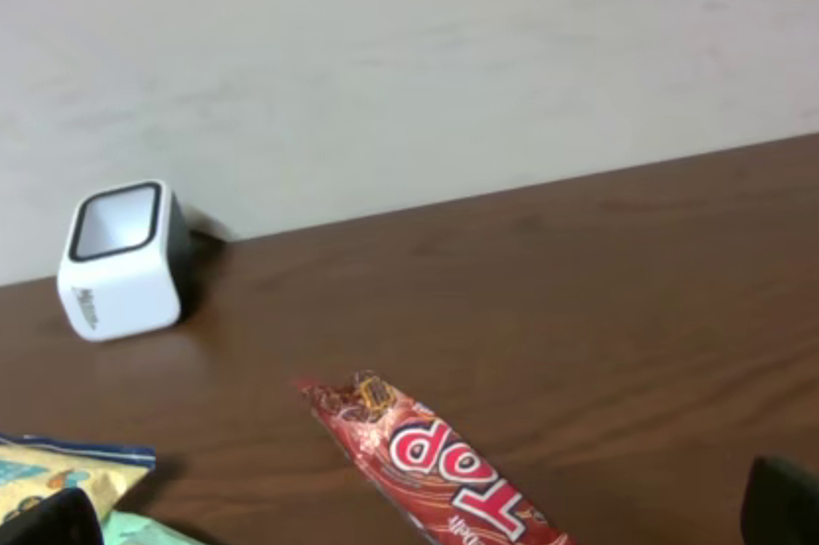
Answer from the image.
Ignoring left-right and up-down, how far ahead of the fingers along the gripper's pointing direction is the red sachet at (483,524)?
5.4 inches
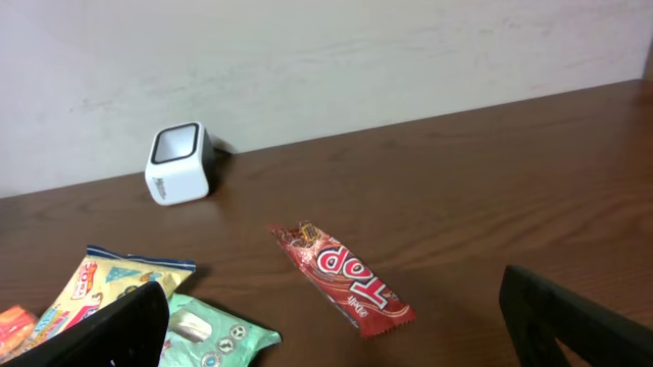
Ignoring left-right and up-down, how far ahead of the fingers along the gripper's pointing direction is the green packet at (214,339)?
4.2 inches
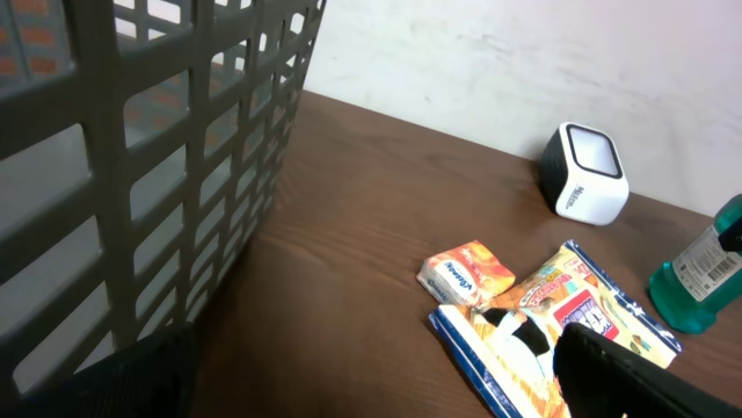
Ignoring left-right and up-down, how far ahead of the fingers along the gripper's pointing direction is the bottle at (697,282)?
8.6 inches
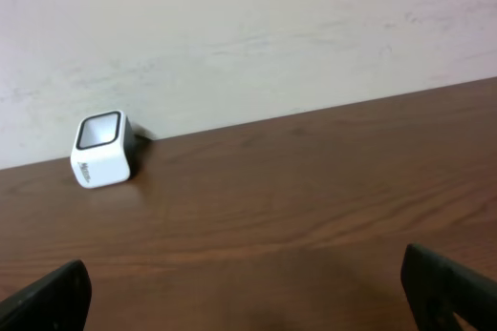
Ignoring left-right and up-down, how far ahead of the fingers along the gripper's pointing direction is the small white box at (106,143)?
14.8 inches
